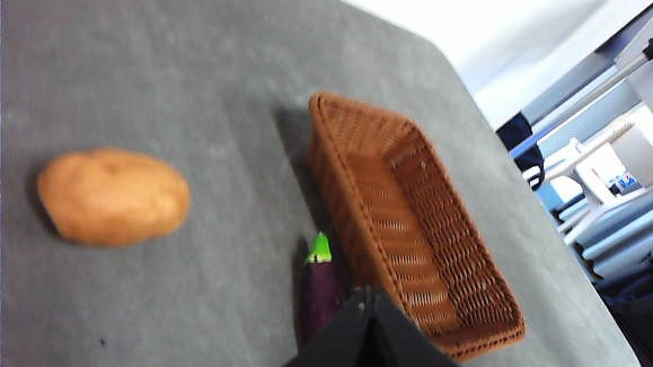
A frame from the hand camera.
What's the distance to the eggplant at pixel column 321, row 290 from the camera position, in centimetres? 41.2
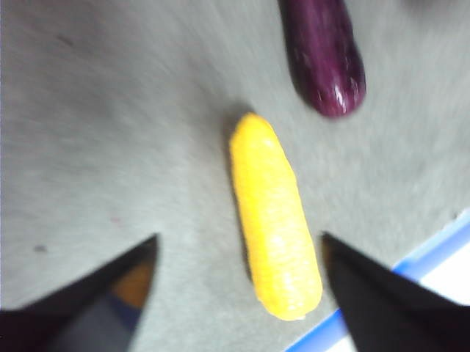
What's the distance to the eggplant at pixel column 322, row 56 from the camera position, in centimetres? 22.1
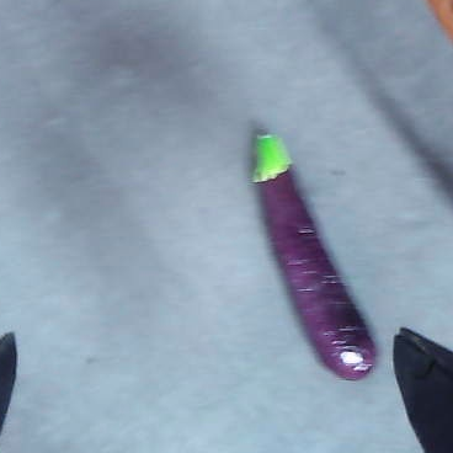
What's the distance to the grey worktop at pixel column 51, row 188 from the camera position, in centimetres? 40.9
